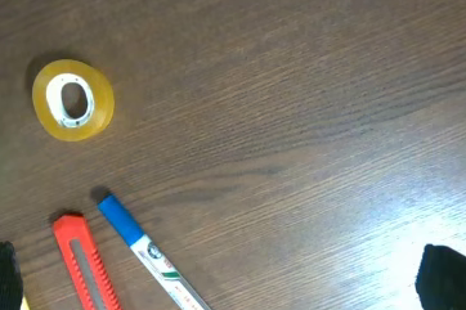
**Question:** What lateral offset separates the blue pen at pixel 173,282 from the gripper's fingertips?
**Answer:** left 3.7 cm

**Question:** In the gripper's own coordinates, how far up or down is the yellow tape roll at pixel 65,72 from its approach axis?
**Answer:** down 2.4 cm

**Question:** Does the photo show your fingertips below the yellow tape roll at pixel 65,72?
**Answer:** yes

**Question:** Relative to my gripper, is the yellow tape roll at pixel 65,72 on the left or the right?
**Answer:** left

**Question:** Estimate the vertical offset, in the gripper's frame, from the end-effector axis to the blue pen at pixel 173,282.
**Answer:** down 16.6 cm

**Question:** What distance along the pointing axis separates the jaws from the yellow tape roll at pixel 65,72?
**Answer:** 20.3 cm

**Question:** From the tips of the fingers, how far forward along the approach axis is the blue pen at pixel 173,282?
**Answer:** 15.1 cm

